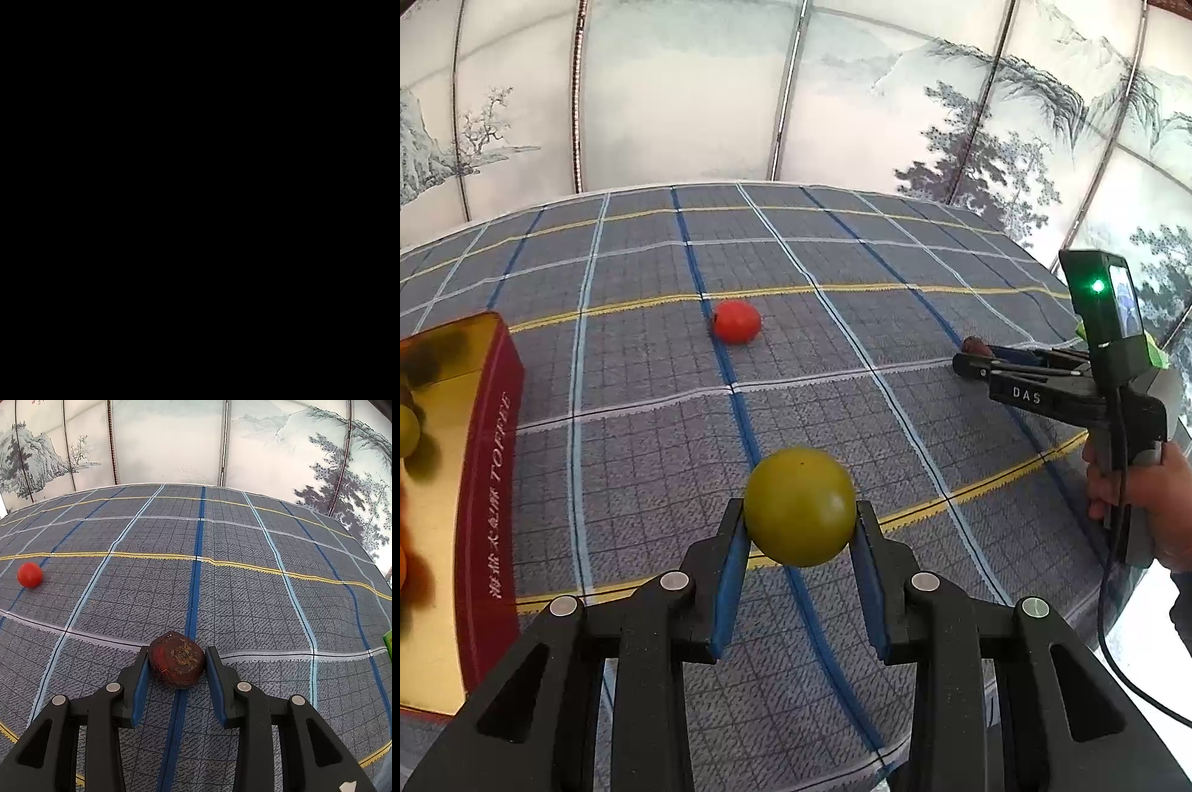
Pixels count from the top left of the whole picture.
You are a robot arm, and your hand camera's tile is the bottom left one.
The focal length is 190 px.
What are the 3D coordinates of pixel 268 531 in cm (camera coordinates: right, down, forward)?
(11.7, -10.3, 26.9)

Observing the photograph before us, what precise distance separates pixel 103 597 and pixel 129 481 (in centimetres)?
81.0

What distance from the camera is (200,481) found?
2.312 feet

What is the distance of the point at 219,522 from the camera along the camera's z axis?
27.0 centimetres

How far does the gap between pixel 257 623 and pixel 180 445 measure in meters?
0.786

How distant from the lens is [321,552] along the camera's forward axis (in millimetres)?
253

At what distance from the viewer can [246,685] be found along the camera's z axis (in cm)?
7.8

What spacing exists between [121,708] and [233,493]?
46.6 centimetres

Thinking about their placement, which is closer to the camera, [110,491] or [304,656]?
[304,656]

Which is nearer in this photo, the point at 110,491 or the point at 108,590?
the point at 108,590

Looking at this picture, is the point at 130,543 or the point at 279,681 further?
the point at 130,543

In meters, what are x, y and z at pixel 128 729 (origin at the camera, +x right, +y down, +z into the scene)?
(-0.040, 0.082, 0.086)

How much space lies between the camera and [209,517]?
11.08 inches

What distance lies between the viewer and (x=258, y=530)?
0.871 ft

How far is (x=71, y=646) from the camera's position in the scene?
0.119m

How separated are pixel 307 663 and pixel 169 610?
12.4 cm

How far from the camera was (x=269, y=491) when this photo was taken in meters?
0.643

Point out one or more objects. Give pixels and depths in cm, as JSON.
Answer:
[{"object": "dark brown fruit", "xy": [177, 661], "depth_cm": 9.9}]
